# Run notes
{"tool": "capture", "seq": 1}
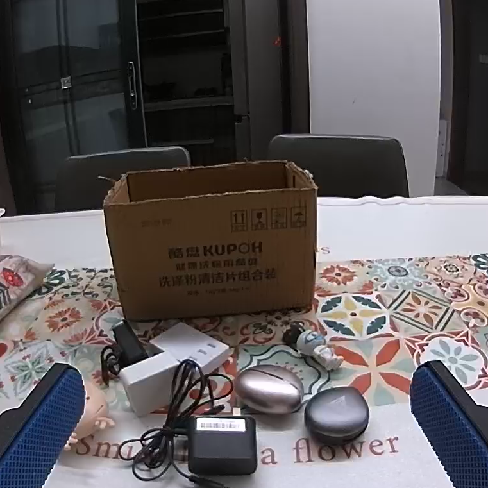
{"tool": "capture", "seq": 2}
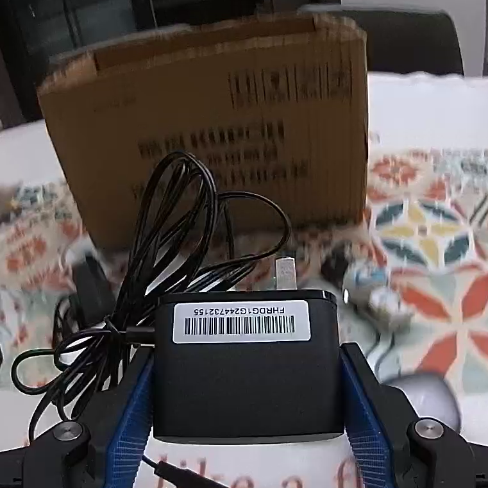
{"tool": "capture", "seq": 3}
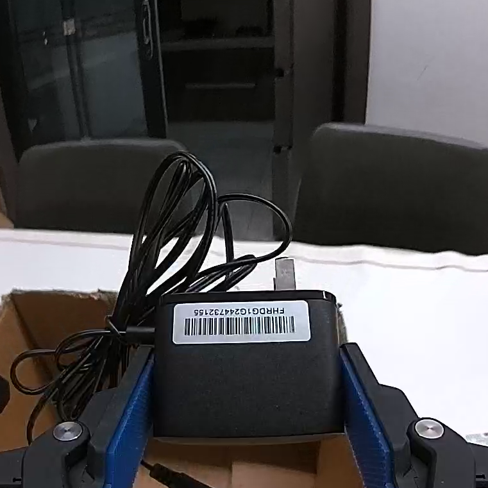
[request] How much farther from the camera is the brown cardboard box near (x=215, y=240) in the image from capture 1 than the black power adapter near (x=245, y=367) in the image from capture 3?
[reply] 32.1 cm
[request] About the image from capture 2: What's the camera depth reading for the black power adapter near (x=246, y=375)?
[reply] About 9.8 cm
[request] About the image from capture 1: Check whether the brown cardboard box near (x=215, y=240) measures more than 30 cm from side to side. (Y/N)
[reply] N
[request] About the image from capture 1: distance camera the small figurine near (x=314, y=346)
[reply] About 38.1 cm
